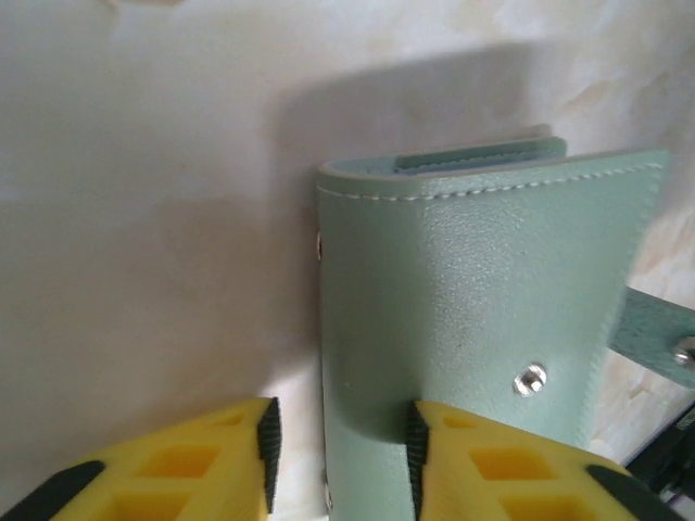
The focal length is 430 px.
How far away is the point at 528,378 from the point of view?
10.2 centimetres

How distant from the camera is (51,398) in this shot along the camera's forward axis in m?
0.071

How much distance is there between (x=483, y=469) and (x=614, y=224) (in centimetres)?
6.0

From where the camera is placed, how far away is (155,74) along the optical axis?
63 millimetres

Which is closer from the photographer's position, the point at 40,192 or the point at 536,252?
the point at 40,192

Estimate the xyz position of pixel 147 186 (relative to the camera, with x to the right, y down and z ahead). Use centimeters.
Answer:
(-3.1, -1.3, 6.8)

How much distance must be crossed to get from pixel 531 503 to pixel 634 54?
0.136 meters

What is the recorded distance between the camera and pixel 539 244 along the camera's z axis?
0.086 m

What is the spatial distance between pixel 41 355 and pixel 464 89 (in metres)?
0.098

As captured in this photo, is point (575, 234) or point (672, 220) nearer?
point (575, 234)

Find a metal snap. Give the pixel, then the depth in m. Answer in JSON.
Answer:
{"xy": [529, 378], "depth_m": 0.102}

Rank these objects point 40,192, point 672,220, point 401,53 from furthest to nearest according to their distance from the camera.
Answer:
1. point 672,220
2. point 401,53
3. point 40,192

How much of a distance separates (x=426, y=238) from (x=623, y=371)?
21.3 centimetres

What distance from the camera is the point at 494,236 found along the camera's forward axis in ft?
0.262

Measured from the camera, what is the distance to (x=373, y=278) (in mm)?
78

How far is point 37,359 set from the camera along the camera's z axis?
6.8 centimetres

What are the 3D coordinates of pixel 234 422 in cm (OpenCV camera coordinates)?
(-2.0, 3.0, 8.0)

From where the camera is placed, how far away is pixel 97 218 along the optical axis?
6.6 cm
